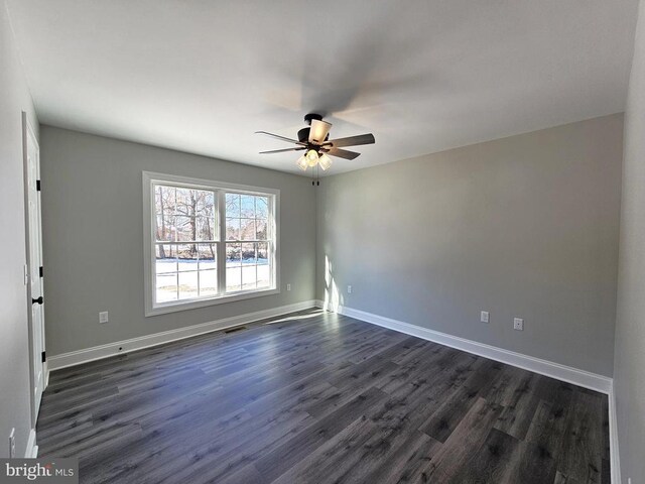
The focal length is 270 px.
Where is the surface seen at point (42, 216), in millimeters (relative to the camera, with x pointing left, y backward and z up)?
(2819, -2709, 259)

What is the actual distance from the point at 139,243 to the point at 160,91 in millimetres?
1979

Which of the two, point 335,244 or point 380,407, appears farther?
point 335,244

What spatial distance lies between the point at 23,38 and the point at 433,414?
3675mm

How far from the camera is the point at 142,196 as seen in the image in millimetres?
3309

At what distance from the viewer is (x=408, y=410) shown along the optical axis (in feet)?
7.21

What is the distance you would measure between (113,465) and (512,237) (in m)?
3.90

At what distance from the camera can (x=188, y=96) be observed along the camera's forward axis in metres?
2.14

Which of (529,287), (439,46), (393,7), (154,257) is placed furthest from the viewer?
(154,257)

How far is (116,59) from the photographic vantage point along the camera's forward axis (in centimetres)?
171

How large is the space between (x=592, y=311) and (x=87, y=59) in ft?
14.7

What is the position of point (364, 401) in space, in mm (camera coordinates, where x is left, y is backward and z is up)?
(-360, -2314, -1375)

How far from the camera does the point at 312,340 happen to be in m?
3.60

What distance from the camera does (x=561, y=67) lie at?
1.75 meters

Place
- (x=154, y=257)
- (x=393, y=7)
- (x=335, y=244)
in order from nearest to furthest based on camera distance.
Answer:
1. (x=393, y=7)
2. (x=154, y=257)
3. (x=335, y=244)

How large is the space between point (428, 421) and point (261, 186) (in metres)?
3.77

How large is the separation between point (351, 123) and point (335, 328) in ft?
9.37

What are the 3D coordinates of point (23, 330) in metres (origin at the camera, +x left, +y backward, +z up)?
(1.81, -1.63, -0.54)

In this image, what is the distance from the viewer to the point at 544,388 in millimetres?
2516

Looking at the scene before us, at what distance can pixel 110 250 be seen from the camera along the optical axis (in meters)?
3.11

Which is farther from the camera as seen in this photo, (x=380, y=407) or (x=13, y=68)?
(x=380, y=407)

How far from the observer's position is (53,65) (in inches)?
69.6

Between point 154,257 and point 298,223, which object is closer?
point 154,257
